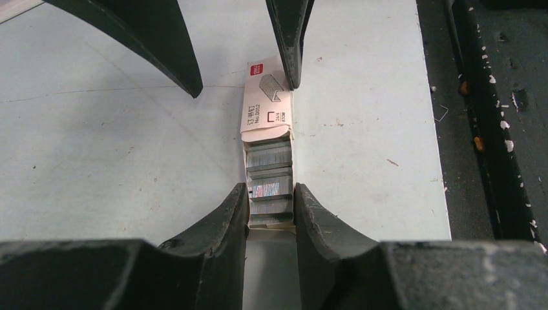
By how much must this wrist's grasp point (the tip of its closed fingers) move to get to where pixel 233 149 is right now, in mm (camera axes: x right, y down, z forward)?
(-25, -22, 27)

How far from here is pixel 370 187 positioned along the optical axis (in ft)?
0.499

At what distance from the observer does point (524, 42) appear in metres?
0.178

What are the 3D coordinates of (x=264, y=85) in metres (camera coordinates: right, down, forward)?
(-0.007, -0.043, 0.168)

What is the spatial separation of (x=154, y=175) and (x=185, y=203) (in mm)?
31

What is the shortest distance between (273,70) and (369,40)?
3.29 inches

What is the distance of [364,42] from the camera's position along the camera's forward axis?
204 millimetres

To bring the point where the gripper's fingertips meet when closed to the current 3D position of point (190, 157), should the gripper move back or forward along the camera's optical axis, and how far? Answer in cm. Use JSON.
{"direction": "forward", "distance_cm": 2.9}

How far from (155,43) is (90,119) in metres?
0.109

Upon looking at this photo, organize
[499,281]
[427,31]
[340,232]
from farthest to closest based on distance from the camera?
[427,31] → [340,232] → [499,281]

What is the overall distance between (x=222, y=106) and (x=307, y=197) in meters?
0.106

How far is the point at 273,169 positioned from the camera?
154 millimetres

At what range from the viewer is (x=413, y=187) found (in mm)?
148

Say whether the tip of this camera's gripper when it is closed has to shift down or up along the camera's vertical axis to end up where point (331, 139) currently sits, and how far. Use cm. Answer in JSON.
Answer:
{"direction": "up", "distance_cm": 2.8}

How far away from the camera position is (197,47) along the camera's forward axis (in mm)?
229

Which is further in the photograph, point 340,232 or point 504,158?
point 504,158

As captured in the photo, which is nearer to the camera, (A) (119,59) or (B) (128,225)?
(B) (128,225)

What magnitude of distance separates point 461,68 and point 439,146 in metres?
0.069

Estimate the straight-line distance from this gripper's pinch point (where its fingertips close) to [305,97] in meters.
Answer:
0.072

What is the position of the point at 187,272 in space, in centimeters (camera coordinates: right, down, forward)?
(-1.5, 2.0, 4.7)

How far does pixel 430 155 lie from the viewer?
155 mm

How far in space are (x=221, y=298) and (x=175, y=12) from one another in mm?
153

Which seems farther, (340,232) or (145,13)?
(145,13)

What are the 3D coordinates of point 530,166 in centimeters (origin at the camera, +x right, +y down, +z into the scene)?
(13.2, 0.6, 14.2)

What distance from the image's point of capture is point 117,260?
0.032m

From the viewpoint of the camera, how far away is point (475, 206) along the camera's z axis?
0.155 meters

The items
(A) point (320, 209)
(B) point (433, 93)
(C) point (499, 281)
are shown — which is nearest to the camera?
(C) point (499, 281)
